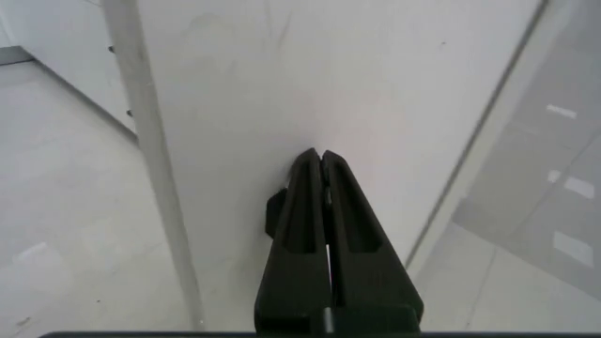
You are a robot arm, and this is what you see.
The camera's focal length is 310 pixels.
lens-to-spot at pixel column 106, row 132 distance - 52 inches
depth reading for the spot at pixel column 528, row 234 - 38 inches
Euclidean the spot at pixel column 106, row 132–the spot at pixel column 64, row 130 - 7 inches
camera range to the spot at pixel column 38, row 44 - 54 inches
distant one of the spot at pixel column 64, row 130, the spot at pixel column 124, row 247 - the spot at pixel column 64, row 130
